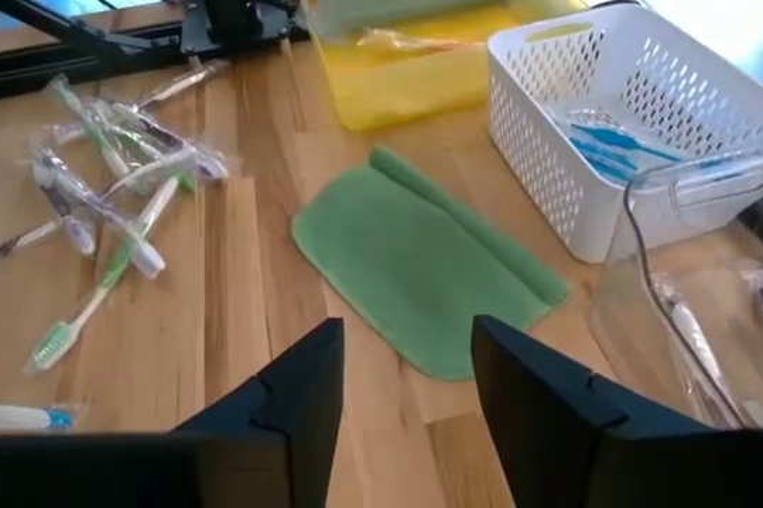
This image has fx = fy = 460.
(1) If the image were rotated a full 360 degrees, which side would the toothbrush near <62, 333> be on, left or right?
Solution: left
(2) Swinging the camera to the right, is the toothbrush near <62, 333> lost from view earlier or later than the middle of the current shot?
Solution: earlier
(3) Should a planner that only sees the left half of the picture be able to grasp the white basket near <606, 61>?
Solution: no
